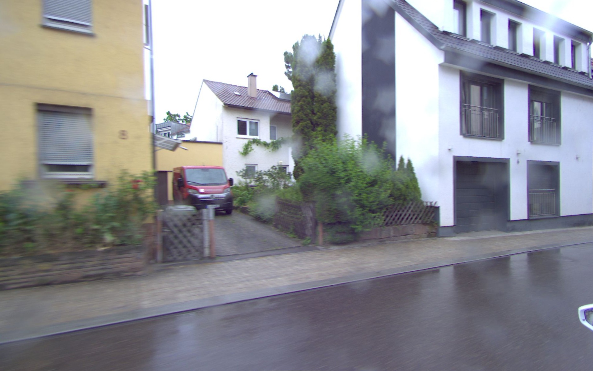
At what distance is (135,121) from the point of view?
5915 mm

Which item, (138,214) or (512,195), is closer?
(138,214)

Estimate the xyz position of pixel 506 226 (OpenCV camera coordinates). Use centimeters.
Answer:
(778, 140, 1141)

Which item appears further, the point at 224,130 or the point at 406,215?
the point at 224,130

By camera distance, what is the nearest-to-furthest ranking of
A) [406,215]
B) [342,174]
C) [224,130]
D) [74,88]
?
[74,88] < [342,174] < [406,215] < [224,130]

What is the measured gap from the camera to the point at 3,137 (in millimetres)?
5065

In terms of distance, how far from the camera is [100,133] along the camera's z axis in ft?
18.6

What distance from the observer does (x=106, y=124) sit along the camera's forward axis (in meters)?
5.70

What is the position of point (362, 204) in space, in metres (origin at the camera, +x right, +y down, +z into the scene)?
(1.73, 0.43, 8.33)

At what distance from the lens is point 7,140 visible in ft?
16.7

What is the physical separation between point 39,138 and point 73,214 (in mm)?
1542

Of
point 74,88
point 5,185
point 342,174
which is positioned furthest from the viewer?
point 342,174

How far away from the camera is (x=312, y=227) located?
8135mm

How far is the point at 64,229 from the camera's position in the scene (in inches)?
198

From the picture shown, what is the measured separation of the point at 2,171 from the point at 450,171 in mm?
11087

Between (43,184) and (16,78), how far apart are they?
1809 millimetres

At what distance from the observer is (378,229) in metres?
8.78

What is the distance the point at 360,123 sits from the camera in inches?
524

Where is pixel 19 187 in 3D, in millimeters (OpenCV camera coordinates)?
(-4708, 3, 5128)

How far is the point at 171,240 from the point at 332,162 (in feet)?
14.0

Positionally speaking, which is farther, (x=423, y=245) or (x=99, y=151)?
(x=423, y=245)

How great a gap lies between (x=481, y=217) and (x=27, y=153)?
13.2 meters

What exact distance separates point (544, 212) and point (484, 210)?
3.26 meters
